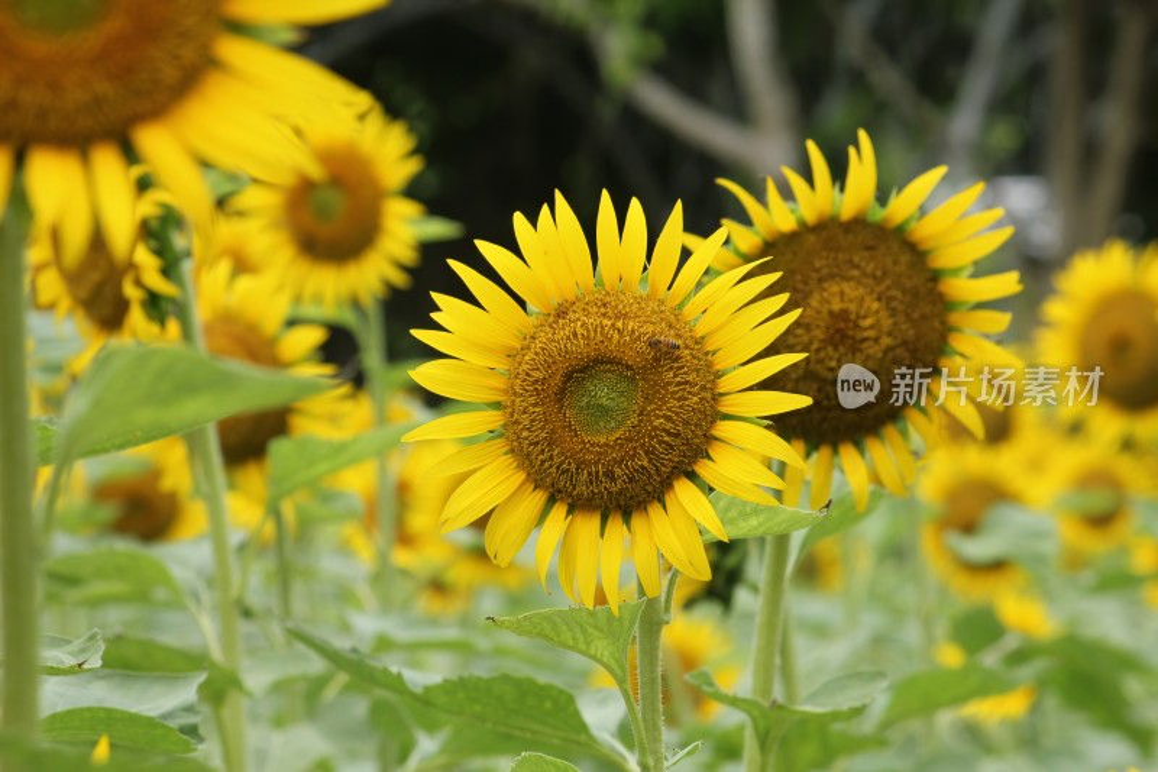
Depth estimate for the sunflower center disc at (610,400), please. (in centimeters)
Answer:
83.9 centimeters.
How far into the scene is the brown sunflower center at (853,322), counting from the camera? (in centimeters)
Answer:
94.0 centimeters.
What distance is the large green leaf at (476,698) from the camera at? (in centimeters)
Answer:
90.0 centimeters.
Which has more distance from the camera: the spot at (180,32) or the spot at (634,381)?
Answer:
The spot at (634,381).
How far do you reckon the spot at (634,381) is from the blooming sunflower at (607,396)? (in centimeters)
Answer:
1.3 centimeters.
Can you tell how far the spot at (718,342) is from the camera? (in centimeters)
Answer:
83.5 centimeters.
